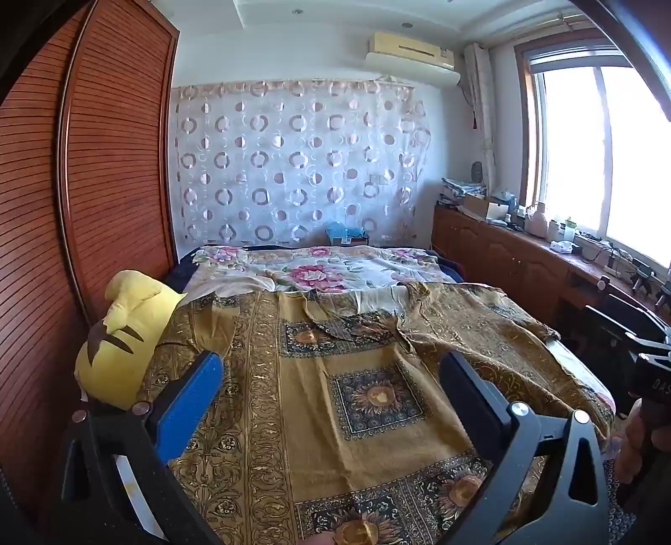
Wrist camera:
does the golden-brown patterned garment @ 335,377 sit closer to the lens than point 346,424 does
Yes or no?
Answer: No.
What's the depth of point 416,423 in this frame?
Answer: Around 23.1 cm.
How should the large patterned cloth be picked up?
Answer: Pinch an edge and lift gently.
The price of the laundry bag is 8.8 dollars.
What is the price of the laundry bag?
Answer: The laundry bag costs 8.8 dollars.
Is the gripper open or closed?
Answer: The gripper is open, with its jaws spread apart.
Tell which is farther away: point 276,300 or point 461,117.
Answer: Point 461,117.
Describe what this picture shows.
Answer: A bedroom seen from a gripper camera, with a golden-brown patterned cloth spread over a bed, a yellow plush toy on the left, a wooden wardrobe, and a cluttered wooden counter beside a bright window.
